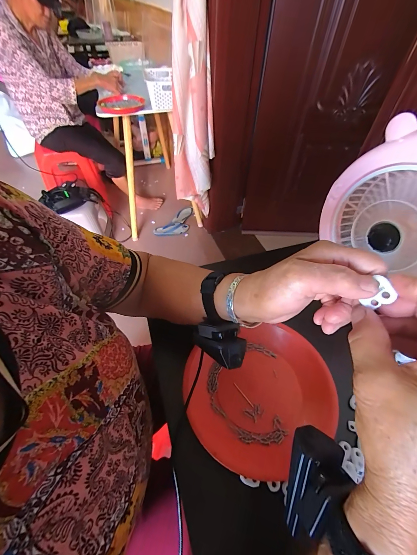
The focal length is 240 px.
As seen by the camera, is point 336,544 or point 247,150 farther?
point 247,150

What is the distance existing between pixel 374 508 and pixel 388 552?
0.054 ft

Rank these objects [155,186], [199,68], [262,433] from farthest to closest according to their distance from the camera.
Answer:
1. [155,186]
2. [199,68]
3. [262,433]

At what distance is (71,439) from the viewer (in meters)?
0.19

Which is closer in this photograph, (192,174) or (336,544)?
(336,544)

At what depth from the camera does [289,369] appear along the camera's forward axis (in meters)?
0.36

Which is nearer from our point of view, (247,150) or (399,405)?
(399,405)

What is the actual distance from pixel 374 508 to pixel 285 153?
64.66 inches

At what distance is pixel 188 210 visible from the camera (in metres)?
1.90

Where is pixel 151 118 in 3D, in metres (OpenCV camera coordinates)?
(-0.514, -1.430, 2.193)

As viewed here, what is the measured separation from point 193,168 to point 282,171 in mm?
616

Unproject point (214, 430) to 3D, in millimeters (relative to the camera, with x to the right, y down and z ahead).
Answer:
(7, 187, 298)

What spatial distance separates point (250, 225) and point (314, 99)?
74.1 cm

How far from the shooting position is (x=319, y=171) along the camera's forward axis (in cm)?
143.7

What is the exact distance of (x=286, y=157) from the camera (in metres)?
1.49

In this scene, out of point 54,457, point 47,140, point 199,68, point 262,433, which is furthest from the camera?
point 47,140

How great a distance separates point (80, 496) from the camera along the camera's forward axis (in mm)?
180

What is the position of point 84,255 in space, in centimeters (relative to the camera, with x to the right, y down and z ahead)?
(-13.1, -2.4, 25.9)

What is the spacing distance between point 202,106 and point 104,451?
1.27 meters

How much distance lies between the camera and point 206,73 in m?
1.01

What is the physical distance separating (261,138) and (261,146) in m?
0.04

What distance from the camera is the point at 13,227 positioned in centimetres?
19.3

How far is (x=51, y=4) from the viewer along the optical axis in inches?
40.67
